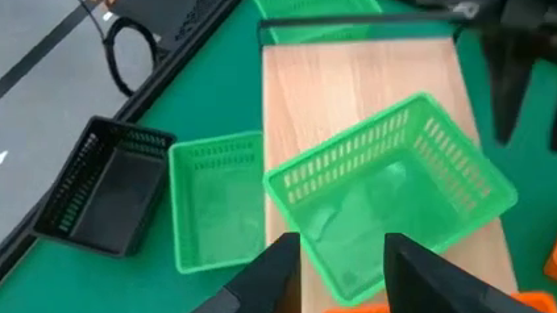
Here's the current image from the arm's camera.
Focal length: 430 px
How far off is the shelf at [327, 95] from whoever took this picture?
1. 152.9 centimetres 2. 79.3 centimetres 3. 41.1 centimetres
3
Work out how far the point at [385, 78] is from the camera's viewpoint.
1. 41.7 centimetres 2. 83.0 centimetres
1
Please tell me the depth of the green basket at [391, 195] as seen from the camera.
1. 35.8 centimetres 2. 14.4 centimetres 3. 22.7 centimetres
1
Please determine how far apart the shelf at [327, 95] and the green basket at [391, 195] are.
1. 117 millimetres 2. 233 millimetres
1
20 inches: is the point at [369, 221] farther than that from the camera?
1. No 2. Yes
1
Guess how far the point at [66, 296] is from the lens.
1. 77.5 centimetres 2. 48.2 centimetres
2
